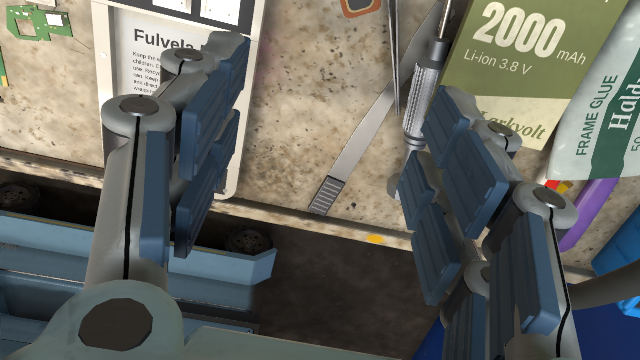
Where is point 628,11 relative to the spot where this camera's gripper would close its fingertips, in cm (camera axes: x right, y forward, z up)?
(11.6, 1.7, 5.2)

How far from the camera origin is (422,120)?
0.658ft

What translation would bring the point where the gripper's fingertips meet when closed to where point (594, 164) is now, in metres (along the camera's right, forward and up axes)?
(0.135, 0.066, -0.005)

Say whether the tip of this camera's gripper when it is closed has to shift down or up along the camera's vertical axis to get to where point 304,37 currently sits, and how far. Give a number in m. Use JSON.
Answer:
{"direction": "up", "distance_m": 0.053}

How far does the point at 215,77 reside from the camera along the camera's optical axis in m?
0.113

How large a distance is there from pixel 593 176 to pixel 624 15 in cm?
8.4

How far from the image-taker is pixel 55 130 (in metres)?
0.229

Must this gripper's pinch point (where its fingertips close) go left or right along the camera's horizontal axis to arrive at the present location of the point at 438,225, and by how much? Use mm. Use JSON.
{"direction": "right", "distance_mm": 33}

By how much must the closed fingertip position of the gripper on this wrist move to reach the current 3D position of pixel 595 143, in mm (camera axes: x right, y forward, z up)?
(132, 61, 5)

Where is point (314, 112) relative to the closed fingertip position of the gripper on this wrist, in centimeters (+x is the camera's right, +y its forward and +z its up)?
(-0.6, 7.0, 2.2)

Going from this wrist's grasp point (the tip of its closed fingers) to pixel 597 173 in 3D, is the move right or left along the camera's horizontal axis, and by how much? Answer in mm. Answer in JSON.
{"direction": "right", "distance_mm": 138}

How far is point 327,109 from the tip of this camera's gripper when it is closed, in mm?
72

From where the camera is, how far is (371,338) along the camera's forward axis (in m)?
1.396

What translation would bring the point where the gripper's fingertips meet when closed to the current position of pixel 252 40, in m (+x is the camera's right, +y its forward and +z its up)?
(-0.033, 0.039, 0.048)

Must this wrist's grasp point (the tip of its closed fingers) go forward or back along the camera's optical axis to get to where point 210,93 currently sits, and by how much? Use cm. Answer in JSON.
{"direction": "back", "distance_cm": 4.3}

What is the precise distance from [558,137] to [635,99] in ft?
0.112

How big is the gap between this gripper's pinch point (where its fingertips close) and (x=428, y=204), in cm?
4.1

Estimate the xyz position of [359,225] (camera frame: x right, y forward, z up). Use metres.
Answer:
(0.024, 0.257, -0.027)

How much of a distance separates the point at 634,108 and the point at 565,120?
2.9 centimetres

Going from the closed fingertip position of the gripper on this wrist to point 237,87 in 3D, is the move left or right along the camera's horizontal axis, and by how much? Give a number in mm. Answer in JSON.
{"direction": "left", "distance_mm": 31}
